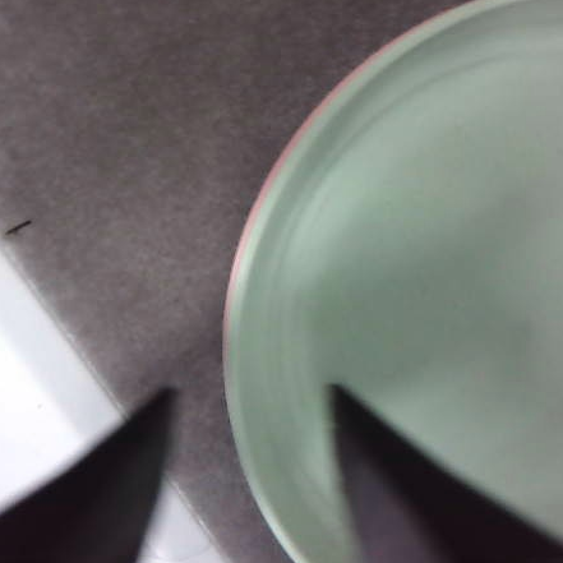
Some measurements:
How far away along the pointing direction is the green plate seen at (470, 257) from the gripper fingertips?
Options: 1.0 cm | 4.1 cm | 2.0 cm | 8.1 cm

8.1 cm

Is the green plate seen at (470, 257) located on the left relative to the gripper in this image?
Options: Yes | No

No

